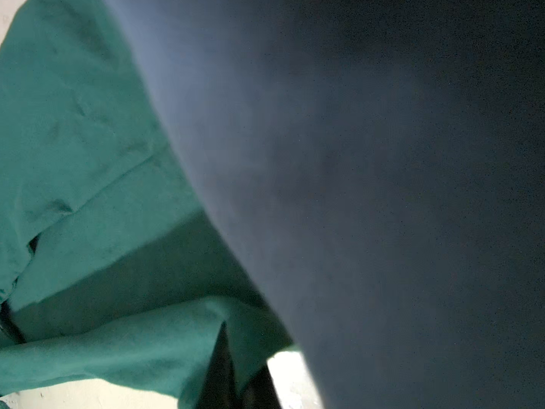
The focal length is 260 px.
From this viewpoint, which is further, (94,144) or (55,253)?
(55,253)

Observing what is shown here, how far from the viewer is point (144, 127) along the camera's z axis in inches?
5.90

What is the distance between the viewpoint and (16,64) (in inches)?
6.56

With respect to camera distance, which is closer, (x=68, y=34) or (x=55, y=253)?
(x=68, y=34)

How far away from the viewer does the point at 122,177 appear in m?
0.163

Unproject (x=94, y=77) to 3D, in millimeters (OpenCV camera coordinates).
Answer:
(-117, -78, 151)

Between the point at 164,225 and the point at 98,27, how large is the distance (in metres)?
0.124

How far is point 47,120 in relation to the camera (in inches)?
6.60

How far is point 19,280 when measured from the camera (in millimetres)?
236

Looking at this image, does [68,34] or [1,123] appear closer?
[68,34]

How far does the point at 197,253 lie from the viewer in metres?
0.158

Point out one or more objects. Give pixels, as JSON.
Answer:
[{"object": "grey-blue t-shirt", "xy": [390, 166]}]

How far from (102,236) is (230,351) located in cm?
15.8

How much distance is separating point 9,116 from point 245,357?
0.258m

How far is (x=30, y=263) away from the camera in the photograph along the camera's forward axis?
220mm

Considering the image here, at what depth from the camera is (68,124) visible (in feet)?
0.536

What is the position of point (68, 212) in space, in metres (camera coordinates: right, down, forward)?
(-0.162, 0.006, 0.183)

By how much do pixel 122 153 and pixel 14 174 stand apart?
0.408 ft
